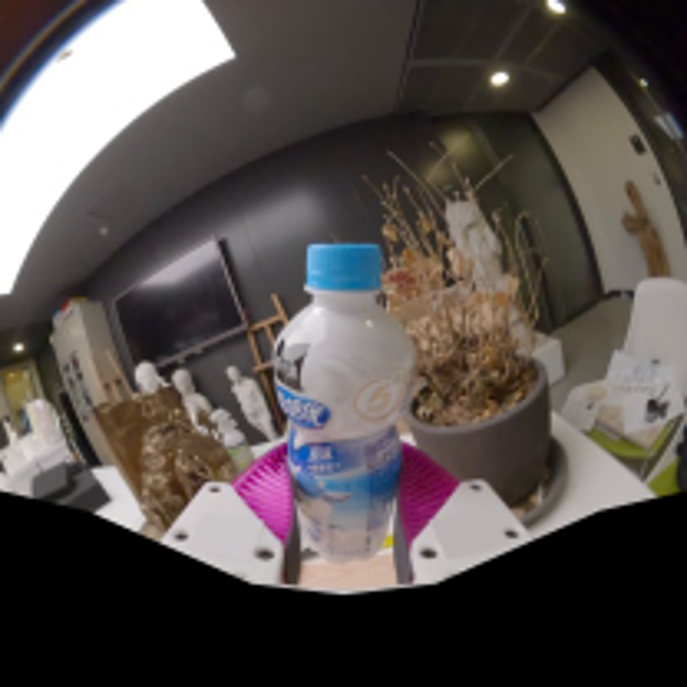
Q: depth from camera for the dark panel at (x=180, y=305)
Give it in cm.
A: 244 centimeters
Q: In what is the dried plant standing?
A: In a round grey pot
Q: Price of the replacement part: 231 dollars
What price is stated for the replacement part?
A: 231 dollars
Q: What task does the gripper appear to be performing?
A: Grasping a bottle
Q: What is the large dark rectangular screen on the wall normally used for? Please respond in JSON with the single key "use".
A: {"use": "displaying video or images"}
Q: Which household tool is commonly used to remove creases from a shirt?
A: A clothes iron
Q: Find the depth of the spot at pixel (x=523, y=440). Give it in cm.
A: 30 centimeters
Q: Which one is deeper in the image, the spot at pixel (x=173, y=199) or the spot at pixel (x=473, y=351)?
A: the spot at pixel (x=173, y=199)
